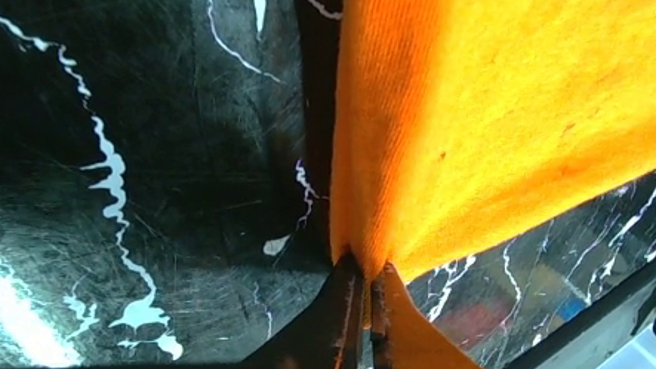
Question: State whether the orange cloth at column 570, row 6 appears left or right of the gripper.
Answer: right

Question: how far in front of the tool tip is the orange cloth, along the approach
Give it in inches.
Answer: 1.3

